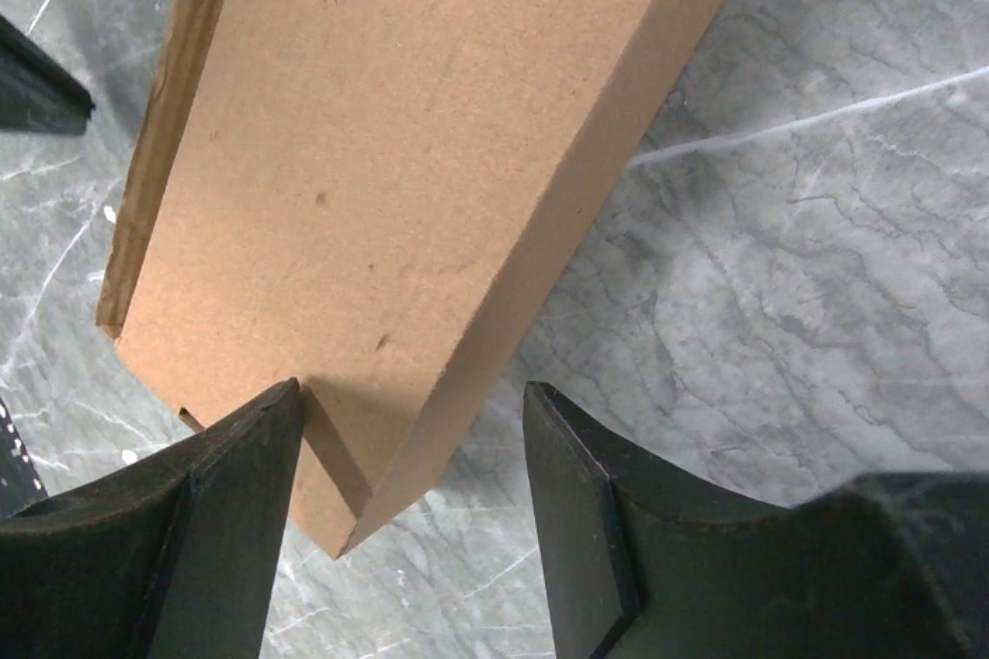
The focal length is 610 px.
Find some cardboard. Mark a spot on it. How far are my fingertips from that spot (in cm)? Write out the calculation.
Where the fingertips would meet: pixel (414, 395), depth ~ 14.9 cm
Cardboard: pixel (395, 156), depth ~ 12.8 cm
Ahead = object depth - fingertip depth = 12.8 - 14.9 = -2.1 cm
Right of the fingertips ~ -0.3 cm
Down from the fingertips ~ -5.3 cm
Straight-line distance = sqrt(ahead**2 + right**2 + down**2) = sqrt((-2.1)**2 + (-0.3)**2 + (-5.3)**2) = 5.7 cm
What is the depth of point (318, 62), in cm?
13.3
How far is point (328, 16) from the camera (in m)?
0.130
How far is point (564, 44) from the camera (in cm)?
10.9
